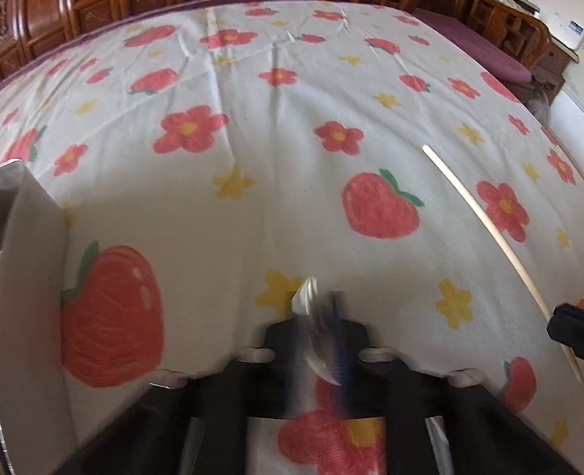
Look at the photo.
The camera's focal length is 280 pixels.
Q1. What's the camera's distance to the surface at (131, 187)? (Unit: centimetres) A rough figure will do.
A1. 16 centimeters

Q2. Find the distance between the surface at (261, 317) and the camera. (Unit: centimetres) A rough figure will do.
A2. 13 centimeters

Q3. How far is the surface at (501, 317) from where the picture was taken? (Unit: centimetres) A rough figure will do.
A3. 13 centimeters

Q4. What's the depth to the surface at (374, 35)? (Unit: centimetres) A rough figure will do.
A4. 31 centimeters

